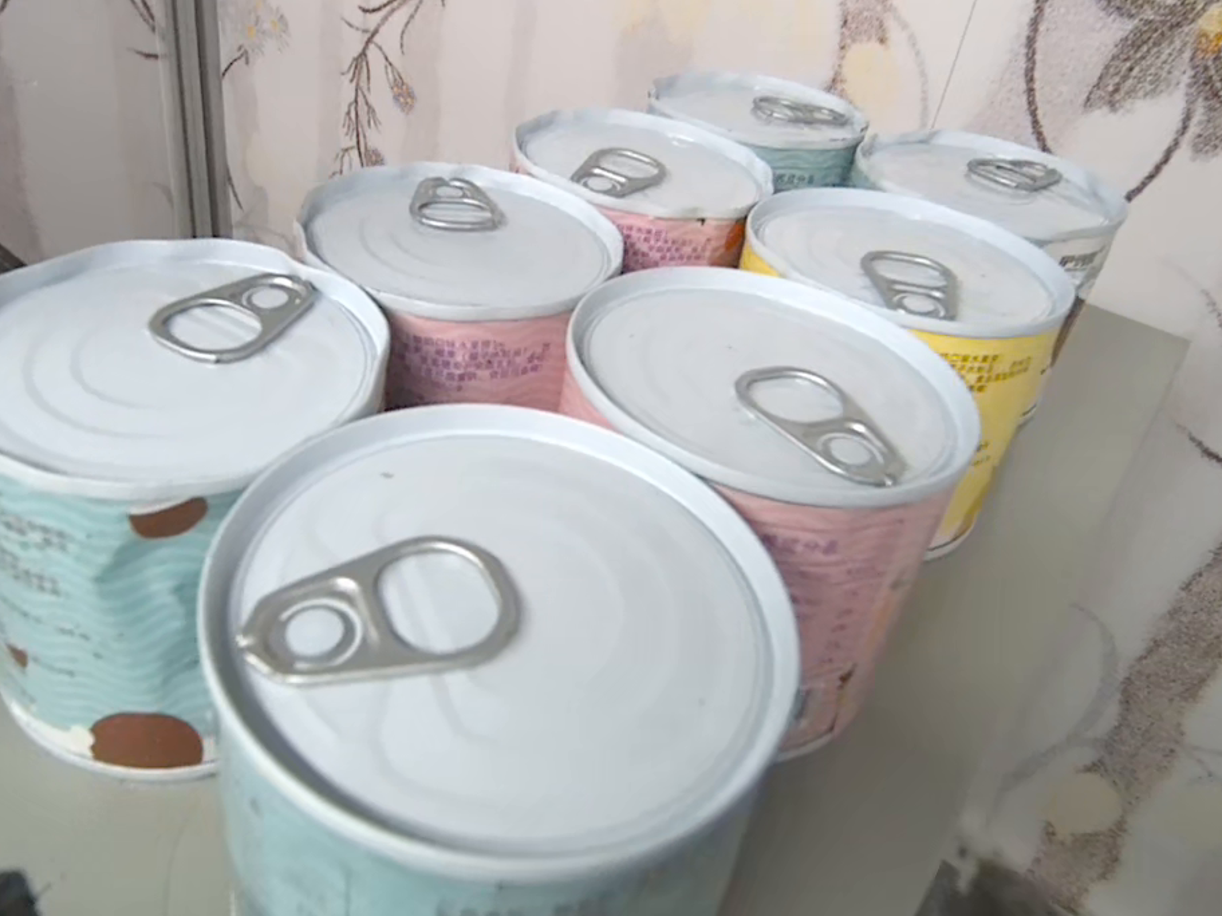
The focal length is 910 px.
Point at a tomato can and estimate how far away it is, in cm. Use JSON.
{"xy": [756, 375], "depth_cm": 16.9}
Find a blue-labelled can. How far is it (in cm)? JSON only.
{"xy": [130, 368], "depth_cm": 15.1}
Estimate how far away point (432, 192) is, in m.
0.23
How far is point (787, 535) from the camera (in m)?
0.14
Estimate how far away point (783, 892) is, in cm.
15.2
